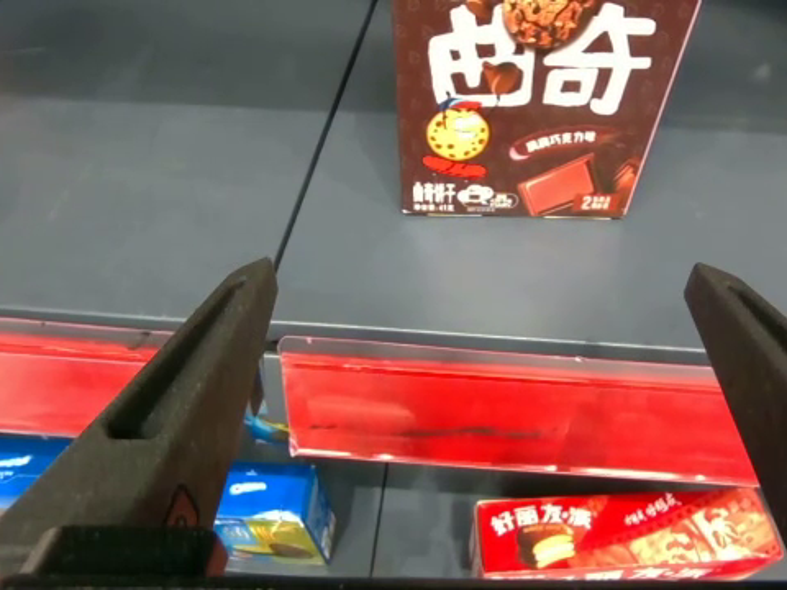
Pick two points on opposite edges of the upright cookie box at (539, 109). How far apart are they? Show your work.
True size ≈ 8.8 cm
Edges: (397, 109), (663, 109)
Size in pixels = 663 − 397 = 266 px
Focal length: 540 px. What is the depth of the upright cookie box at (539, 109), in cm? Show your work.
Depth = focal length × true size ÷ size in pixels = 540 × 8.8 ÷ 266 = 17.9 cm
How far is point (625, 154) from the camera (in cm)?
19.1
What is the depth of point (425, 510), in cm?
53.8
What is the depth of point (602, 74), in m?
0.17
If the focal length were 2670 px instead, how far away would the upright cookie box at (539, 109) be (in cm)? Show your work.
Depth = focal length × true size ÷ size in pixels = 2670 × 8.8 ÷ 266 = 88.3 cm
